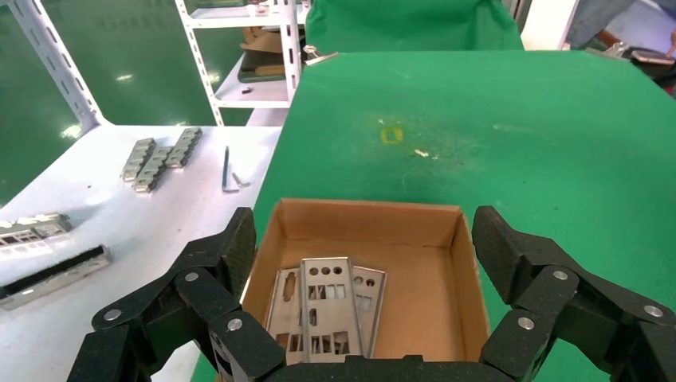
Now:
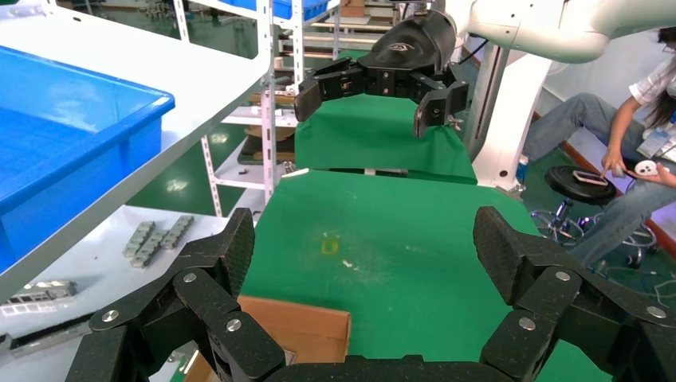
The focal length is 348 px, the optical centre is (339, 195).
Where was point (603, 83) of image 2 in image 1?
out of view
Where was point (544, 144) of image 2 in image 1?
[591, 24]
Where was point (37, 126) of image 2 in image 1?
out of view
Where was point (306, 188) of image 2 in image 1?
[340, 72]
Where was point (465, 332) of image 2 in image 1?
[614, 222]
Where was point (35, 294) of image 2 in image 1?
[18, 233]
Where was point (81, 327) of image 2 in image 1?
[84, 267]
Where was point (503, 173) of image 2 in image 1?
hidden
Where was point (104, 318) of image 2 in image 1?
on the gripper
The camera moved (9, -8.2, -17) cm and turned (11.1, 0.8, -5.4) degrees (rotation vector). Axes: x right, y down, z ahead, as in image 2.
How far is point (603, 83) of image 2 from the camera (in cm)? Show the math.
Match in image 1: out of view, so can't triangulate
Depth: about 265.8 cm
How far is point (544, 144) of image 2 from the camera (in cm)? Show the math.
Match in image 1: (591, 24)
Lens distortion: small
Without the rotation = (591, 24) rotated by (-11.1, -0.8, 5.4) degrees = (579, 124)
Disparity in x = 579 - 544 = 35 px
Pixels from centre = 579 - 339 = 240 px
Depth = (focal length * move right - pixels from centre * move ahead) / disparity = (348 * 9 - 240 * (-17)) / 35 = (3132 - (-4080)) / 35 = 7212 / 35 = 206.1 cm
